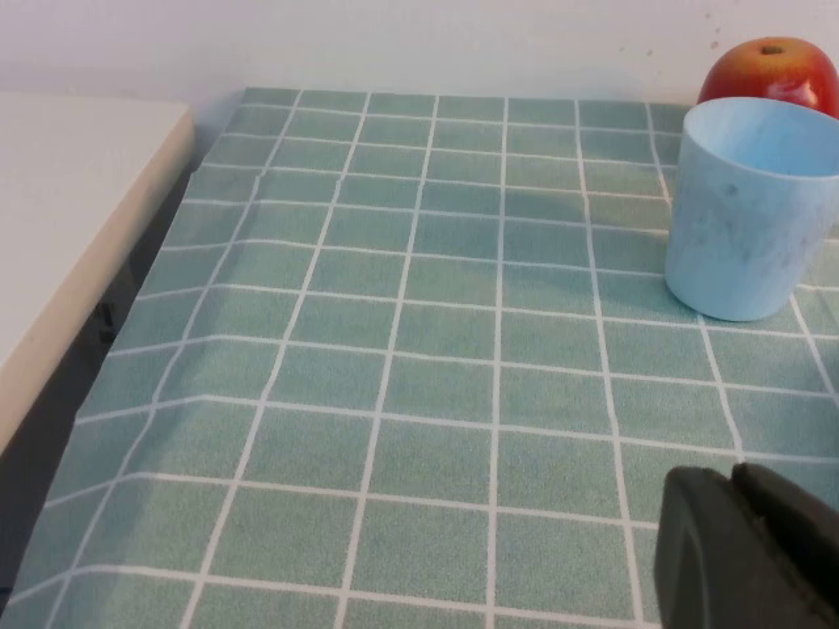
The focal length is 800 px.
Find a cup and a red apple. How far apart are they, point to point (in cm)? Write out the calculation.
Cup: at (755, 203), depth ≈ 33.8 cm
Red apple: at (781, 68), depth ≈ 43.7 cm
Offset in the image plane ≈ 10.4 cm
Depth offset = 43.7 - 33.8 = 9.9 cm
Distance = sqrt(offset in the image plane^2 + depth offset^2) = sqrt(10.4^2 + 9.9^2) = 14.4 cm
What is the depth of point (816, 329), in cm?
37.8
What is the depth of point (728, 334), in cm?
37.2
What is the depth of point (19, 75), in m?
0.564
